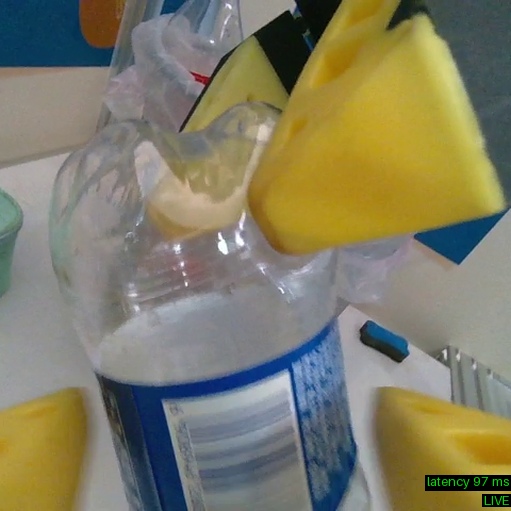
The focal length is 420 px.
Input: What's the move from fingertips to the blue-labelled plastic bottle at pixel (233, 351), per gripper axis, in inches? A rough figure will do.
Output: To get to the blue-labelled plastic bottle at pixel (233, 351): 0 inches to the right, 1 inch up and 0 inches back.
